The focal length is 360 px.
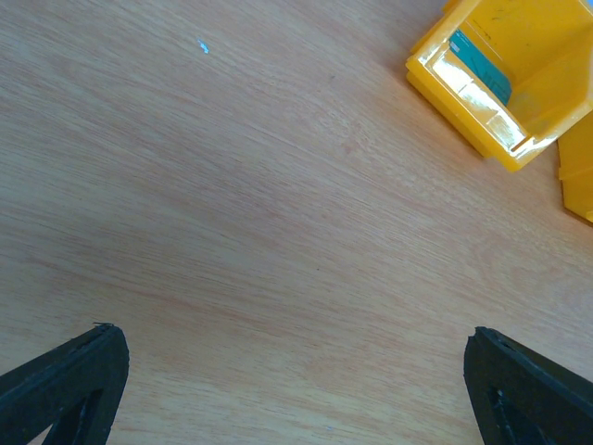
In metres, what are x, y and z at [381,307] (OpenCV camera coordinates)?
(0.052, 0.052, 0.216)

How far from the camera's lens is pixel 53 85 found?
17.3 centimetres

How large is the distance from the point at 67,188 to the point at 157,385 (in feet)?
0.312

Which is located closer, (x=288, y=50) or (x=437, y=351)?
(x=437, y=351)

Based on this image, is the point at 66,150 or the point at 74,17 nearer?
the point at 66,150

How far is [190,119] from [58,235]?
8.8cm

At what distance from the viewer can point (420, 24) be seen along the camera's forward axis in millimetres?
336

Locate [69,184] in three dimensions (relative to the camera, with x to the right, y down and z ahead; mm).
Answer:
(-101, -16, 162)

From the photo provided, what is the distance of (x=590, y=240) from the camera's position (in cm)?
34.9

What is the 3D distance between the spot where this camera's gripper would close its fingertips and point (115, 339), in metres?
0.045

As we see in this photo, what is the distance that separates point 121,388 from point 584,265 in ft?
1.287

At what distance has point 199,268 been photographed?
0.176 meters

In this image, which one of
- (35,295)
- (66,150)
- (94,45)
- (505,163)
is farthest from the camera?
(505,163)

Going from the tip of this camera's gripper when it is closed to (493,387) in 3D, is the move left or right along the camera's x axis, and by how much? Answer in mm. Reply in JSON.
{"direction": "right", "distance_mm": 44}

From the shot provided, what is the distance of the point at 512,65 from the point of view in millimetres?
371

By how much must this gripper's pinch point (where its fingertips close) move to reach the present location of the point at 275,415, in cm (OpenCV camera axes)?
(-0.9, 5.9, 7.5)

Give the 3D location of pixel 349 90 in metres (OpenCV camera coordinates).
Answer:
(0.041, -0.094, 0.264)

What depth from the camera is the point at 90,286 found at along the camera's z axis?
0.504ft

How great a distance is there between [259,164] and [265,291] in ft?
0.239

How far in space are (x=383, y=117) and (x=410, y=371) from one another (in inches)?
6.93

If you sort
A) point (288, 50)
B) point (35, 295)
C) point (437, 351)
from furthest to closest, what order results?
point (288, 50)
point (437, 351)
point (35, 295)

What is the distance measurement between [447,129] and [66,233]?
28.3 cm

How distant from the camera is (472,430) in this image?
217mm

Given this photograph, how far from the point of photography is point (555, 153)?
372 millimetres

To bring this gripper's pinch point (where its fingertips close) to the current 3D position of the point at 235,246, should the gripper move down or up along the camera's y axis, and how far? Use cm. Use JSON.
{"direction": "up", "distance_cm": 2.0}

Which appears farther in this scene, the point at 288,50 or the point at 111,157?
the point at 288,50

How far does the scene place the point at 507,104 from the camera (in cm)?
35.1
